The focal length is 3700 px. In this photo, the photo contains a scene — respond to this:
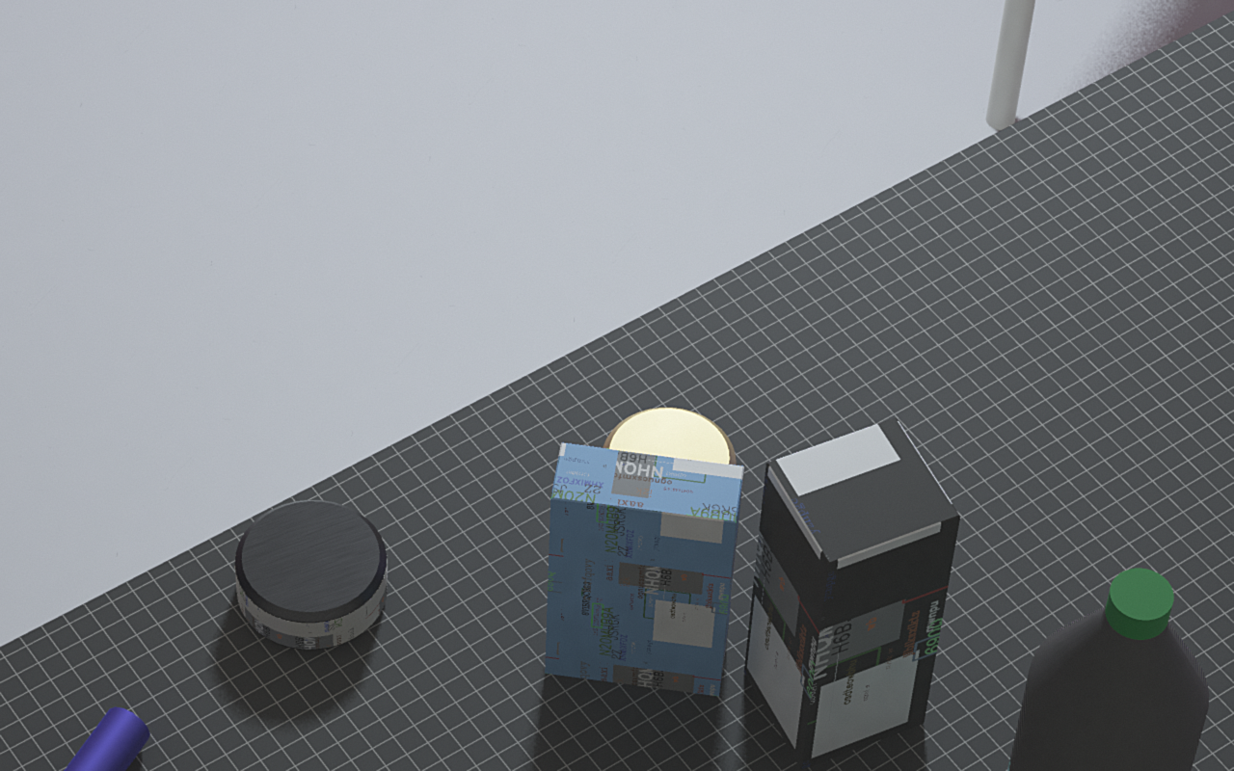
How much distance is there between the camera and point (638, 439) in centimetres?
203.2

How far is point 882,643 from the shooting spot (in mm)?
1965

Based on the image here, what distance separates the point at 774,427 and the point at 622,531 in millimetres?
251

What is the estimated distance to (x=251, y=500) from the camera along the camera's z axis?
10.566 feet

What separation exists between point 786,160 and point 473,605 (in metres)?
1.463

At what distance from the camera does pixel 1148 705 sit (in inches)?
68.91

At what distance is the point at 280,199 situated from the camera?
3.443 m

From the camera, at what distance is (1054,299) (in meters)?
2.252

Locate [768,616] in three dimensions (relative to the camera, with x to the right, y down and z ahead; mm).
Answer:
(82, 125, 1997)

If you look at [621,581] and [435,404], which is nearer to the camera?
[621,581]

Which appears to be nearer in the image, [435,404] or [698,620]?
[698,620]

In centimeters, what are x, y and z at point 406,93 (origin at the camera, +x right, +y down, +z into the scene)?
(-20.1, -28.0, 353.4)

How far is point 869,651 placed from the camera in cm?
196.6

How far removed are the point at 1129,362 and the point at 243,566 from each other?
55.3 cm

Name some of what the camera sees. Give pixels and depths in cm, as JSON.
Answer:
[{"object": "box", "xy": [848, 591], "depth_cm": 191.0}]

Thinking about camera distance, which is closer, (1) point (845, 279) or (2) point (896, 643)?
(2) point (896, 643)

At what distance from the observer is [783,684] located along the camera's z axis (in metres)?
2.011

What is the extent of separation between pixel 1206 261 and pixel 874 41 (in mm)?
1353
